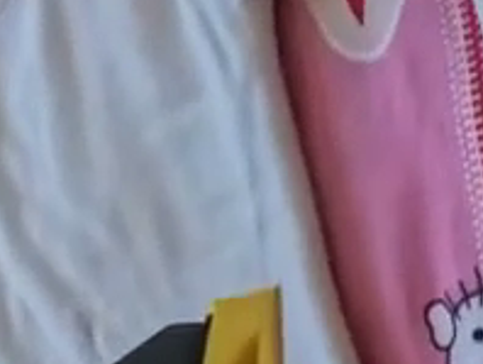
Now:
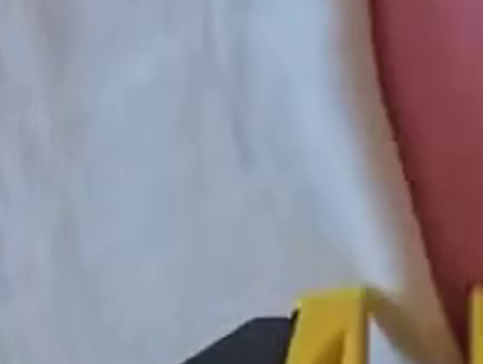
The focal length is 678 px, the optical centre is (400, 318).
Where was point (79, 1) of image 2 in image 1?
[180, 226]
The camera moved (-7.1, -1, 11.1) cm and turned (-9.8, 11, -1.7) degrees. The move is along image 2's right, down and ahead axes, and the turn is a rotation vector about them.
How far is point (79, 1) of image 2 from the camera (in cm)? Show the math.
In image 1: (180, 226)
Lens distortion: too large to triangulate
Depth by eye: about 16.9 cm
